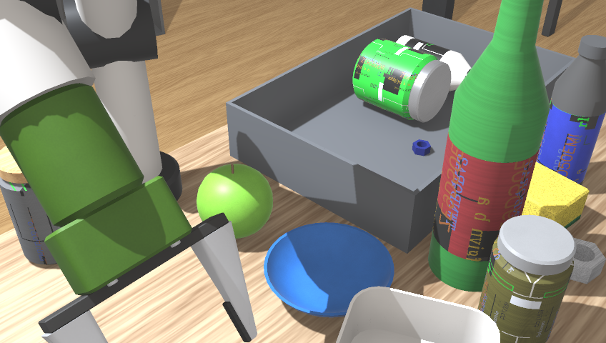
- What's the depth to the jar near (x=401, y=80), in cm? Number only.
= 79.0
- What's the depth to the nut near (x=421, y=147), in cm? Number only.
= 77.3
- What's the depth to the bowl near (x=326, y=267), in cm? Number only.
= 62.2
- What's the depth to the spot at pixel (x=284, y=181), in cm? Number only.
= 72.9
- What's the depth to the spot at pixel (x=244, y=105), in cm? Number only.
= 75.7
- What's the depth to the spot at pixel (x=551, y=68), in cm? Number only.
= 85.3
- Estimate depth: the spot at pixel (x=595, y=53). In cm, please. Number only.
= 62.8
